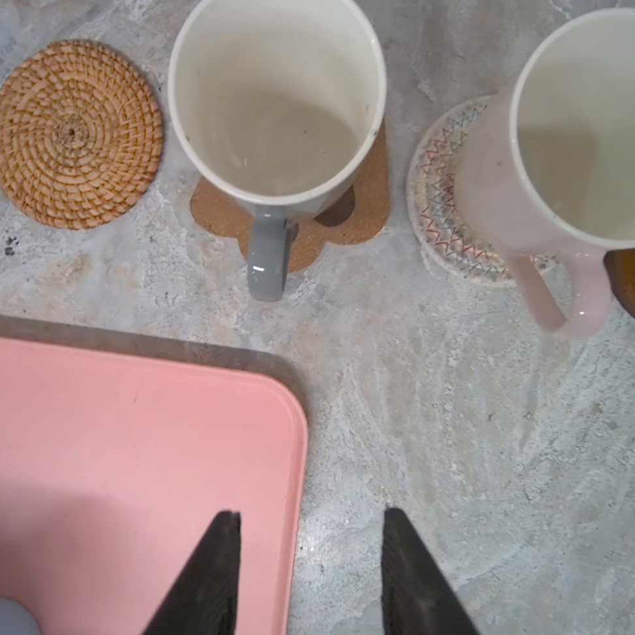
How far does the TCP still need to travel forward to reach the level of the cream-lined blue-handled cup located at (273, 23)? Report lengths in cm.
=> 14.1 centimetres
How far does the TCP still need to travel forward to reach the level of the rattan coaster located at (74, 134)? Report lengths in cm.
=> 22.0 centimetres
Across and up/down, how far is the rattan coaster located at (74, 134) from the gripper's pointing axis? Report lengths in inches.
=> 5.8 inches left, 1.7 inches up
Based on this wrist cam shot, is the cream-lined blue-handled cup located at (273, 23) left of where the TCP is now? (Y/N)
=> Y
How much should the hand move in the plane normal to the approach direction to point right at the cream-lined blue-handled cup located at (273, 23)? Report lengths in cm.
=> 1.4 centimetres left, 9.6 centimetres up
